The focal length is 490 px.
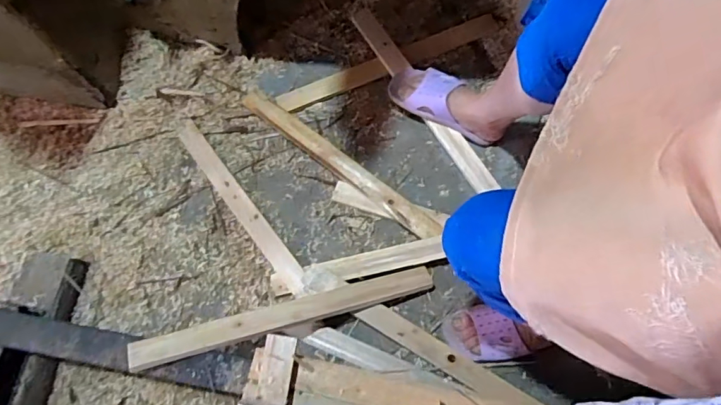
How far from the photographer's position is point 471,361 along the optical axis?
814 mm

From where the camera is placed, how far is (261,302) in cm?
87.9

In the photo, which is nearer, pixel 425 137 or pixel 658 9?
pixel 658 9

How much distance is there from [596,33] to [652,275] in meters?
0.250

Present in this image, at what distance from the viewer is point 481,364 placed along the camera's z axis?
813 millimetres

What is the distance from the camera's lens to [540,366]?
2.715 feet

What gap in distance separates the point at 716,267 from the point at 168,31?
0.976m

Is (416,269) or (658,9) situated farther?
(416,269)

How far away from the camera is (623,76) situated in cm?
49.4

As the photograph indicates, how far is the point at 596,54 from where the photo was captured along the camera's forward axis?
1.636 feet

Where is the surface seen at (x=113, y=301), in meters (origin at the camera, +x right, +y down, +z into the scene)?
(-0.449, 0.180, 0.887)

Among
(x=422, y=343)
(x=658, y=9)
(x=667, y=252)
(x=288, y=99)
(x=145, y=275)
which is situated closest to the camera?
(x=667, y=252)

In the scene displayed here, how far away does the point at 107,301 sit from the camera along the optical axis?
34.88 inches

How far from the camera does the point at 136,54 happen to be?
3.237 feet

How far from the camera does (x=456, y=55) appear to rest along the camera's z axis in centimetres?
100.9

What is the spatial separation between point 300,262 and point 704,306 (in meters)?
0.650

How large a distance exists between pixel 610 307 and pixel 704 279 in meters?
0.074

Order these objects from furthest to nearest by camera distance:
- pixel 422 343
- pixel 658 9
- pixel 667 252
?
pixel 422 343, pixel 658 9, pixel 667 252

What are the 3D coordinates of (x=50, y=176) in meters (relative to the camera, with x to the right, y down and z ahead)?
(-0.618, -0.051, 0.970)

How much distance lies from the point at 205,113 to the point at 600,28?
751mm

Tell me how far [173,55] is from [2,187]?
424mm

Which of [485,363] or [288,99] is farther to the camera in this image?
[288,99]

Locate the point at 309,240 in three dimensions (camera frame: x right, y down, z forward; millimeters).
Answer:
(-96, 72, 919)
